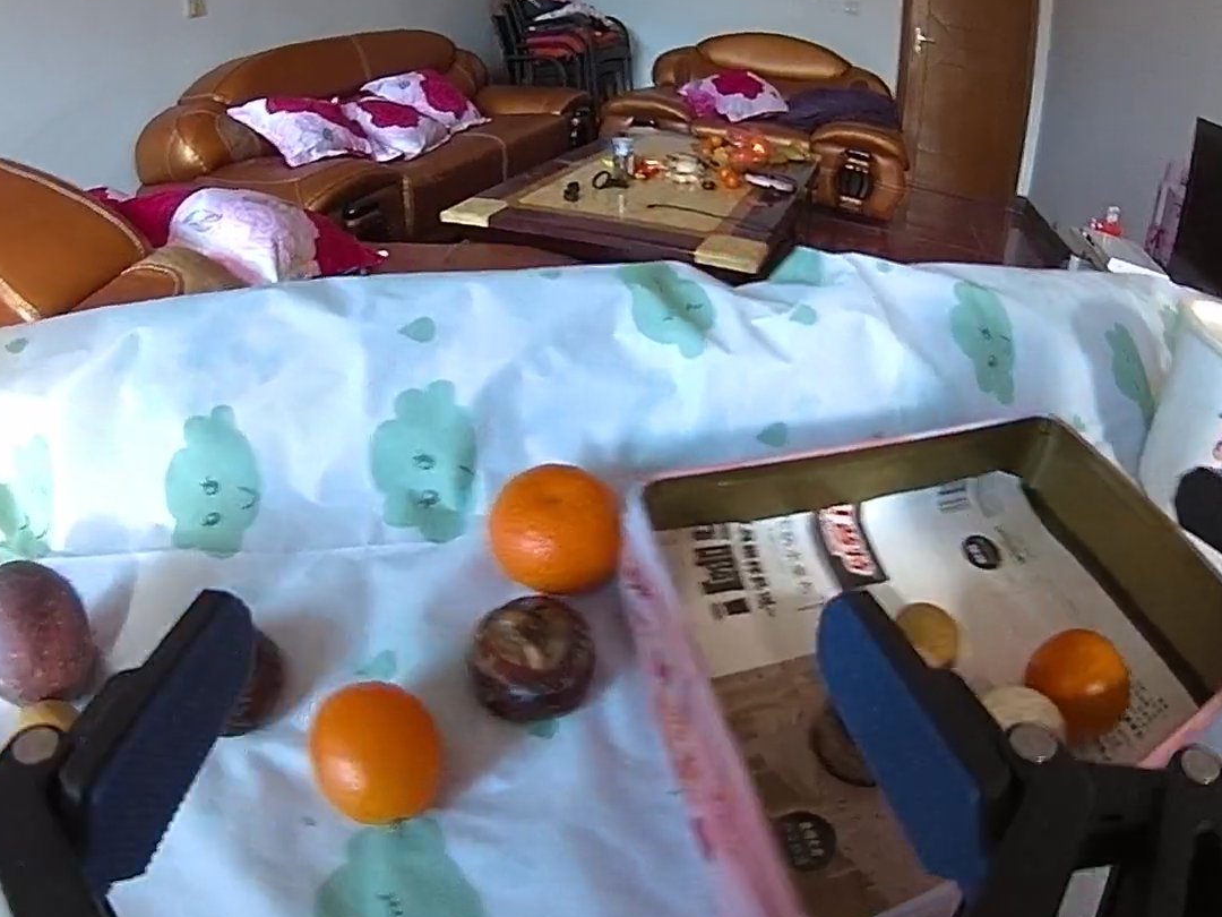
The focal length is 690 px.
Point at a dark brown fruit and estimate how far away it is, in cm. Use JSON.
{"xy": [531, 658], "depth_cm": 18.8}
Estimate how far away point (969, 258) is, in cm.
279.2
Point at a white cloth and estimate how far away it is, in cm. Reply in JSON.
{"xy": [327, 420], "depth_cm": 27.4}
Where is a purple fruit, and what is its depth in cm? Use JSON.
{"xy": [29, 630], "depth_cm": 16.3}
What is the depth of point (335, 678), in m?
0.203
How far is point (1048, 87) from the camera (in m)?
2.965
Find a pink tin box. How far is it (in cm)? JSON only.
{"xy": [683, 714], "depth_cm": 16.1}
